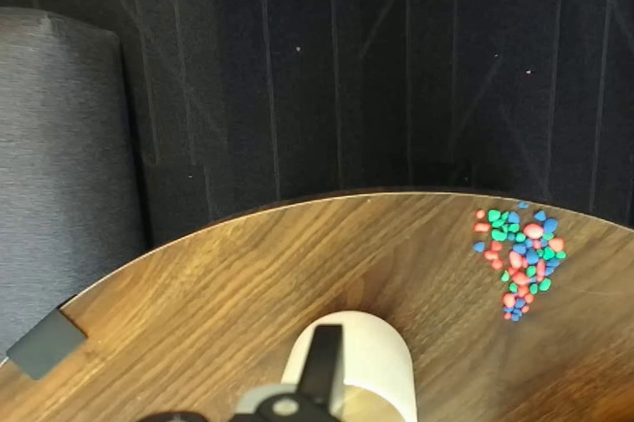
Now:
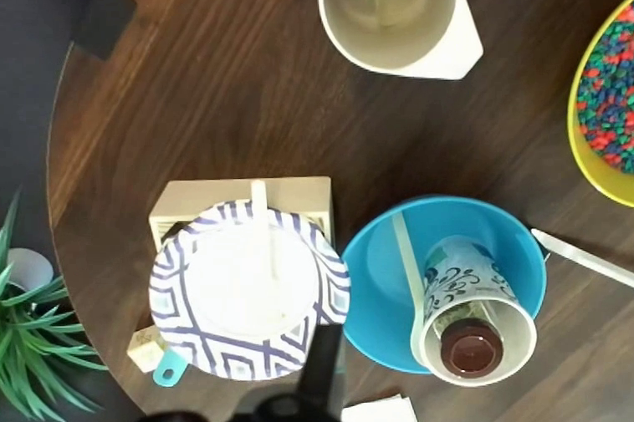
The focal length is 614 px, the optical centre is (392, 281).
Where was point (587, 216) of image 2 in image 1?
out of view
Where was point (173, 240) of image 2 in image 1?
out of view
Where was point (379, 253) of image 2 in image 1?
out of view
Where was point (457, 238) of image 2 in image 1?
out of view
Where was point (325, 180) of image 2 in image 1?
out of view
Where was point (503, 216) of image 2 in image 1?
out of view
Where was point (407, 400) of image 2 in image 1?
out of view
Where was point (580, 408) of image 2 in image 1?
out of view
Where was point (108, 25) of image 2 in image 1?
[50, 351]
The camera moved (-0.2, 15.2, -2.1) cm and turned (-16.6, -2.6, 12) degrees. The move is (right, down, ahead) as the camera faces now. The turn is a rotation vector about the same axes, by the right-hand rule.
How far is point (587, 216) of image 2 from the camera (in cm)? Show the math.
Same point in image 1: out of view, so can't triangulate
Depth by eye ≈ 54.7 cm
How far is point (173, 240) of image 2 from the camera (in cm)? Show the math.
Same point in image 1: out of view, so can't triangulate
Depth by eye ≈ 44.0 cm
